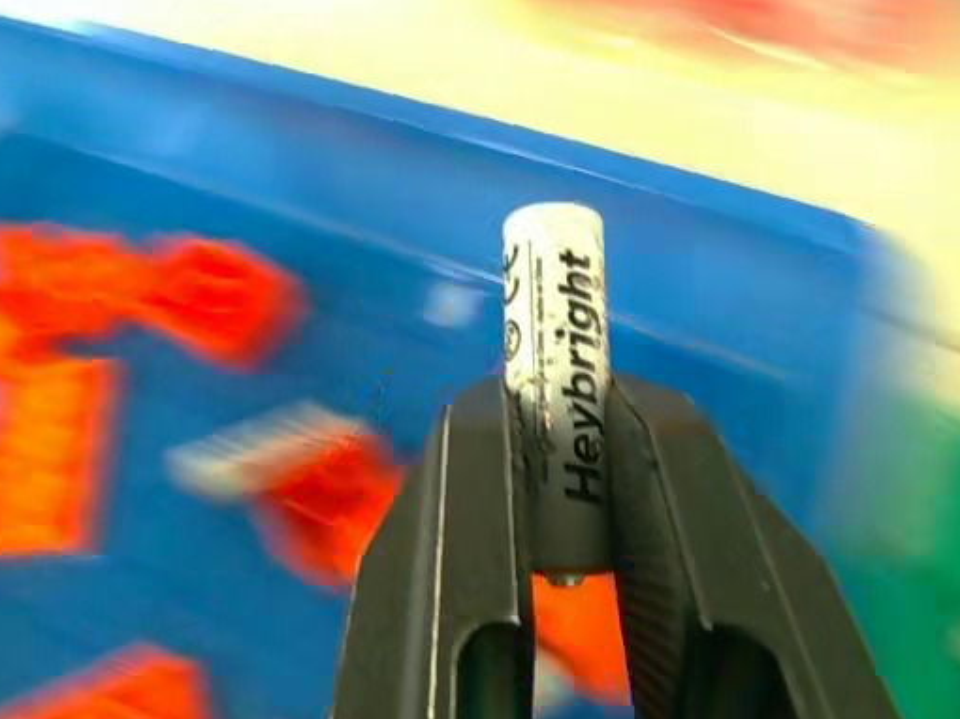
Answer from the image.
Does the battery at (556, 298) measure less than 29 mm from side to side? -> yep
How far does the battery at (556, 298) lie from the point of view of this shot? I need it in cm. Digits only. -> 9.1
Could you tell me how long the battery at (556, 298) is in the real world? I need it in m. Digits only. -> 0.046
